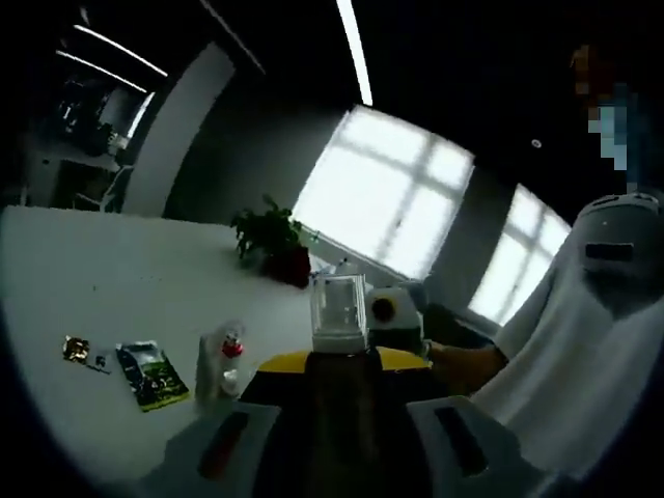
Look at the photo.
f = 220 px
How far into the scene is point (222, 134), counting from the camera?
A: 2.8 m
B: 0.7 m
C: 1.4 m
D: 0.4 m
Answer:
A
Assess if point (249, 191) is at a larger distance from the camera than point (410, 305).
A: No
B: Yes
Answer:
B
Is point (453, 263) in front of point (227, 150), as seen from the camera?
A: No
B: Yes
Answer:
B
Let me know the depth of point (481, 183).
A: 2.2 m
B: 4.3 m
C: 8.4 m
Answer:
A
